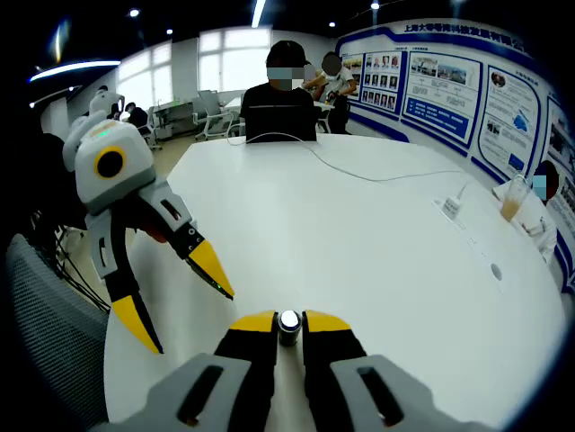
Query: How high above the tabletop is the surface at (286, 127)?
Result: 1.9 inches.
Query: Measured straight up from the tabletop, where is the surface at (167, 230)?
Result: 3.2 inches.
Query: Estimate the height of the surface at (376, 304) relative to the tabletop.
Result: 0.0 inches.
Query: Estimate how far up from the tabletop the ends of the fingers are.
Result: 1.7 inches.
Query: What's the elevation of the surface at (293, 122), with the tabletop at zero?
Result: 2.5 inches.
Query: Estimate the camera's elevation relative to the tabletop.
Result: 6.8 inches.
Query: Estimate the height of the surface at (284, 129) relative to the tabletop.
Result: 1.6 inches.
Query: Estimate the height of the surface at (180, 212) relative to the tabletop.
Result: 3.4 inches.
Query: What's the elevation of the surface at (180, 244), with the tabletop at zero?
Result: 3.0 inches.
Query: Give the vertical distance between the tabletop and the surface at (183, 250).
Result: 2.9 inches.
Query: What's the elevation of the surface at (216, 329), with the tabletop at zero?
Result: 0.0 inches.
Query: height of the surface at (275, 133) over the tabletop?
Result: 1.1 inches.
